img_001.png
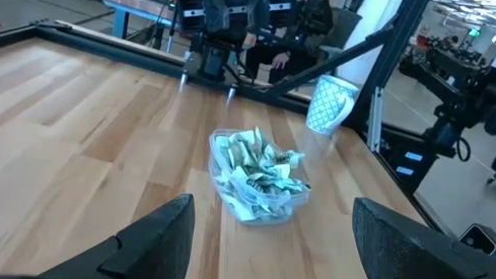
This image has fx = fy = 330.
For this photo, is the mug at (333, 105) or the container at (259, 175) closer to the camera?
container
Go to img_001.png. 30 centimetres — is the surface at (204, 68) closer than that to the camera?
No
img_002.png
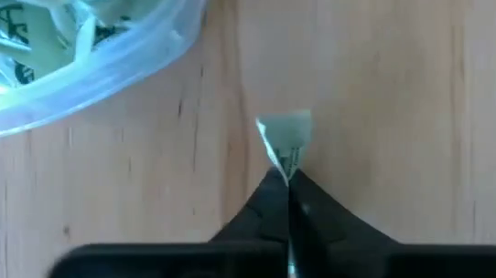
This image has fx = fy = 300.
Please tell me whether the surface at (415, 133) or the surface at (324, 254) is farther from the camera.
surface at (415, 133)
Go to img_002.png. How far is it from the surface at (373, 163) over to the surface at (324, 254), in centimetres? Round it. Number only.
4
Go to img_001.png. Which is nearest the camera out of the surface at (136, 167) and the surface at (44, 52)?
surface at (136, 167)
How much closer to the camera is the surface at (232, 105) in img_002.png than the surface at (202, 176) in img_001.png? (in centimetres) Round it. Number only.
32
